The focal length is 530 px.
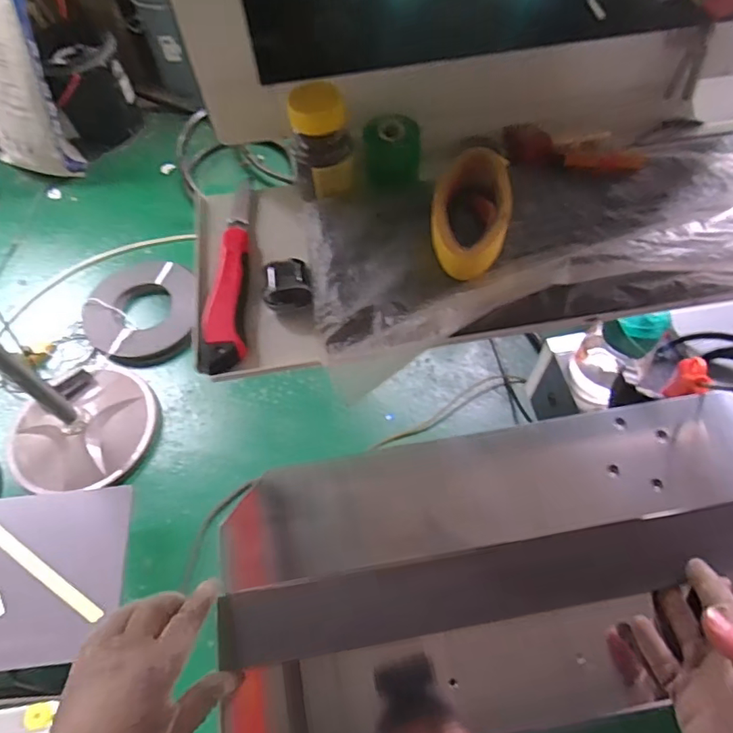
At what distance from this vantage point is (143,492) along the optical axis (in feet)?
4.72

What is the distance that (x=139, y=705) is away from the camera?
0.37 meters

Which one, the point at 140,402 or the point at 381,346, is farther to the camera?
the point at 140,402

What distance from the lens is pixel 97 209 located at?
6.770 feet

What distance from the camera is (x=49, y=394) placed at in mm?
1427

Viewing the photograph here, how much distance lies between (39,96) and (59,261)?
599mm

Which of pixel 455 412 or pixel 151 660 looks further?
pixel 455 412

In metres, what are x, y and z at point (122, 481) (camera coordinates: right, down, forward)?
(-0.674, 0.316, 1.453)

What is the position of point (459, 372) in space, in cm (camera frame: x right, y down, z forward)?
(28.9, 2.0, 163.5)

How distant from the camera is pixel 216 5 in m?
0.46

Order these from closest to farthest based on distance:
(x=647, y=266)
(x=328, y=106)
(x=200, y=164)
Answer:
1. (x=647, y=266)
2. (x=328, y=106)
3. (x=200, y=164)

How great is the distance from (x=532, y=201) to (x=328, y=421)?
123.3 centimetres

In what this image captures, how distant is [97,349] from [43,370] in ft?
0.59

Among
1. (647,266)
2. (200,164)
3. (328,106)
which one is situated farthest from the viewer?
(200,164)

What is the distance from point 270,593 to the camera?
478 millimetres

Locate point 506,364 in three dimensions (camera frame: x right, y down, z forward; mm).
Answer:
(438, -7, 1645)

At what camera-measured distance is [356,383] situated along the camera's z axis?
0.40 meters

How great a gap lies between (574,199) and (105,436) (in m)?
1.46

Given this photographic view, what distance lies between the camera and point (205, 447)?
156.7cm

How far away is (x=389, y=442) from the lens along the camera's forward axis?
157.4cm

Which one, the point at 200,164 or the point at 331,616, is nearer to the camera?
the point at 331,616

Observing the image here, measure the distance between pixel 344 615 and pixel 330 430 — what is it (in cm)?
113.5

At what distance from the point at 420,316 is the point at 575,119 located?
33.4 centimetres
